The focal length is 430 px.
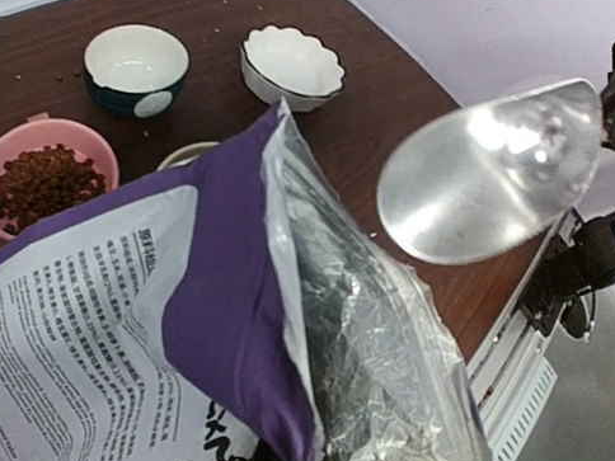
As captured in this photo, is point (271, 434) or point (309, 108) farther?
point (309, 108)

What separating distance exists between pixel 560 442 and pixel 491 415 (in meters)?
0.139

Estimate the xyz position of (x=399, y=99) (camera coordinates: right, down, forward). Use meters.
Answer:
(0.144, -0.202, 0.633)

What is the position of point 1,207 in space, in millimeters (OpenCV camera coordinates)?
(-259, -19, 299)

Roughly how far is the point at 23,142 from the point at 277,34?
35.3cm

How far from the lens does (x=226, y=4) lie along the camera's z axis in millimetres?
593

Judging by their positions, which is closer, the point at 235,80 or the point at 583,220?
the point at 235,80

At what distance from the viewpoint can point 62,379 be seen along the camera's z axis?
0.441 ft

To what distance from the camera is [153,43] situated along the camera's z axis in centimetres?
42.3

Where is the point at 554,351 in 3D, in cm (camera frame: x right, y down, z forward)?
(34.1, 16.5, 50.8)

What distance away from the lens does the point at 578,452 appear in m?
0.445

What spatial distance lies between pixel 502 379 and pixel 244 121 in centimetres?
43.2

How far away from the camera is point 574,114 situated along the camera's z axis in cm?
14.9

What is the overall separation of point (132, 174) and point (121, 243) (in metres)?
0.277

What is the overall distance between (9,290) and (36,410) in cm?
4.9

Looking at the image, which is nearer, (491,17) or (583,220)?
(491,17)

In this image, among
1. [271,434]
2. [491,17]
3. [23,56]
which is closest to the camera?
[271,434]

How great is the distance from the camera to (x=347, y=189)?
0.496 meters

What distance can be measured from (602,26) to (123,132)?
0.707 meters

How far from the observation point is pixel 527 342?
1.627 ft

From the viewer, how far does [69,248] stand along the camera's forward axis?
0.143 meters

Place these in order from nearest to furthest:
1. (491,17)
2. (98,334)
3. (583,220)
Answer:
(98,334)
(491,17)
(583,220)

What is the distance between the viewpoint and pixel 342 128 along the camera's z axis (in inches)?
21.46
